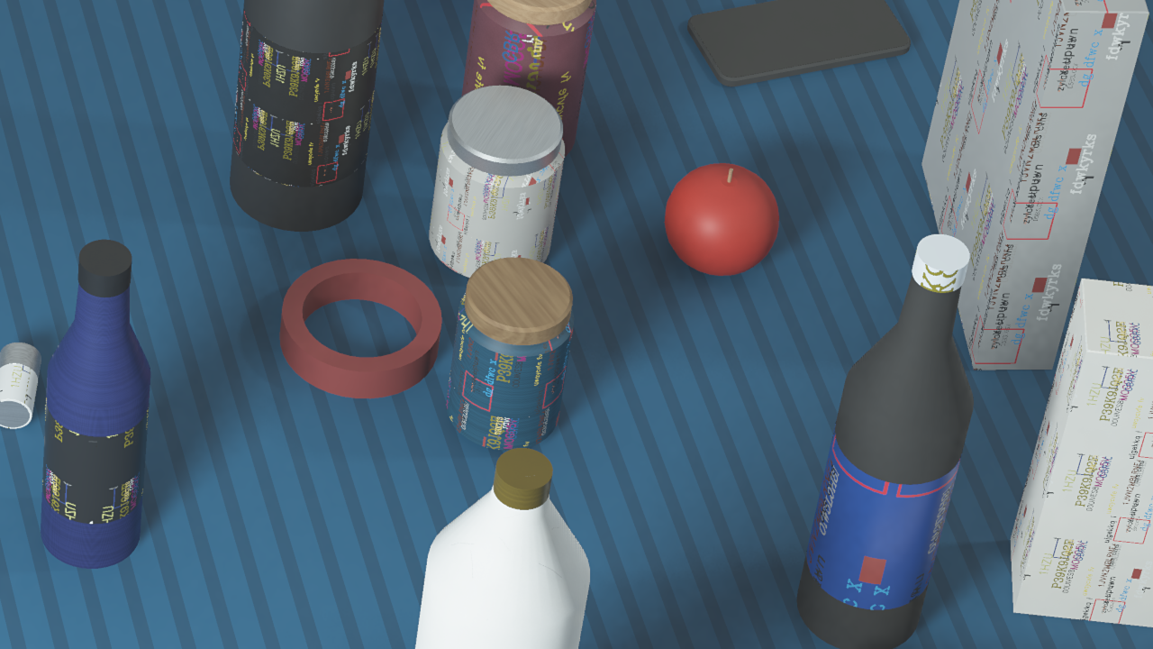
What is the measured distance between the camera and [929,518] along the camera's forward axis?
258.1 cm

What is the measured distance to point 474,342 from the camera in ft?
8.798

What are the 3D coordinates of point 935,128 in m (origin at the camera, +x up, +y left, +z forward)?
(0.131, -0.240, 2.937)

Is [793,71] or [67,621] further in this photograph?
[793,71]

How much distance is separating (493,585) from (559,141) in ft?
1.756

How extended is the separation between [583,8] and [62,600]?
0.533 metres

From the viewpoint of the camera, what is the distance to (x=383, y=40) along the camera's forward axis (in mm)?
3002

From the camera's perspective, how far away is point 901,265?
9.521 ft

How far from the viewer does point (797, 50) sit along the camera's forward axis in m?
3.032

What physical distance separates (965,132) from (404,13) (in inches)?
16.41

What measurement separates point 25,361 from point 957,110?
63.4cm

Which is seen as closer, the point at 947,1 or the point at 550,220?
the point at 550,220

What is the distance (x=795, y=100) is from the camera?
118.38 inches

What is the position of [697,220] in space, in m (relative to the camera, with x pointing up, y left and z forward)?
(0.067, -0.078, 2.830)

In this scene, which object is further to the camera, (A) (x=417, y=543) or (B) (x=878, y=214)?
(B) (x=878, y=214)

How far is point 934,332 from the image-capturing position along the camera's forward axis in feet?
8.185

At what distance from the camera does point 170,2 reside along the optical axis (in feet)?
9.857
